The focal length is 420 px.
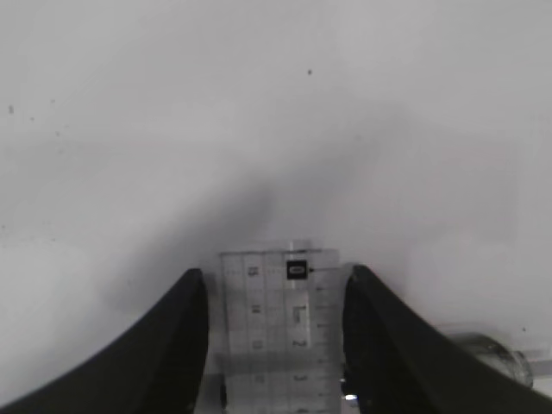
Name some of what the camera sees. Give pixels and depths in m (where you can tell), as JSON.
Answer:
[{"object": "clear ruler", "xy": [276, 320]}, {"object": "counter", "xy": [259, 103], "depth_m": 0.111}]

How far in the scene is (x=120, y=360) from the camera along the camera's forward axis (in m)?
0.075

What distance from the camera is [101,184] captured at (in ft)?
0.380

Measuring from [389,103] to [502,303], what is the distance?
65mm

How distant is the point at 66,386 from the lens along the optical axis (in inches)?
2.64

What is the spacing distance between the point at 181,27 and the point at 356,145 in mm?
54

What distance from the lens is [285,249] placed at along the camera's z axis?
0.118 m

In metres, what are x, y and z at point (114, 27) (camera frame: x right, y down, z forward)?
(-0.042, -0.042, 0.109)

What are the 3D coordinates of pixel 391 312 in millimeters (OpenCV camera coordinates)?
(24, 26, 91)

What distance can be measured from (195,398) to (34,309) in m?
0.056

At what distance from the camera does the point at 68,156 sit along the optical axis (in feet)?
0.377

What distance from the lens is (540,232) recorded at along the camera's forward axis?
4.57 inches

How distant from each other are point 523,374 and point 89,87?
0.140 metres

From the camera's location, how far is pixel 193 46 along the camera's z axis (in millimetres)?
109

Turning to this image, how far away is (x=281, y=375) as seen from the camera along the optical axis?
0.124m
